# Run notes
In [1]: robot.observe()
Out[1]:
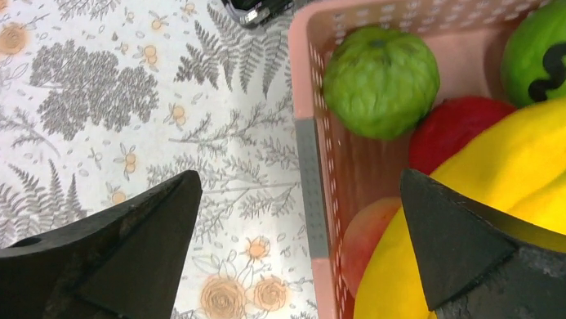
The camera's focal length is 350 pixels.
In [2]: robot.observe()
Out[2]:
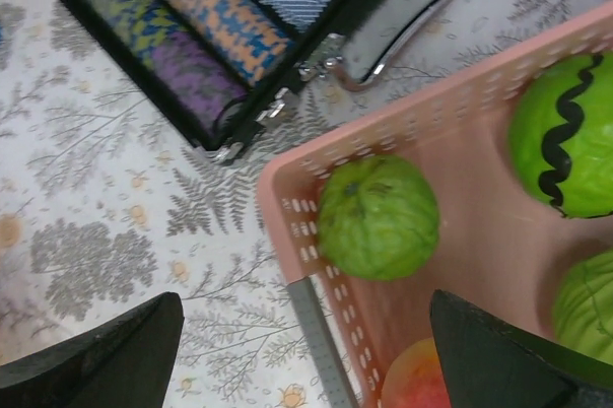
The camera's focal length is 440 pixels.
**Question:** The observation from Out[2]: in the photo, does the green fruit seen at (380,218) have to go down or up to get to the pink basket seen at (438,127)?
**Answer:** up

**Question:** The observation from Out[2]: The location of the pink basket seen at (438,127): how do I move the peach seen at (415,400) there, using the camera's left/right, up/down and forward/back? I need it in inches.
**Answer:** right by 1.0, then up by 6.0, then forward by 1.6

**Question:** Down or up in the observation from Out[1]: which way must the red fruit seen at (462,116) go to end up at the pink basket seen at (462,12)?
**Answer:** up

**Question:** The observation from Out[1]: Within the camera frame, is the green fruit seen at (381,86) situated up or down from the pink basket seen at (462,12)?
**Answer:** down

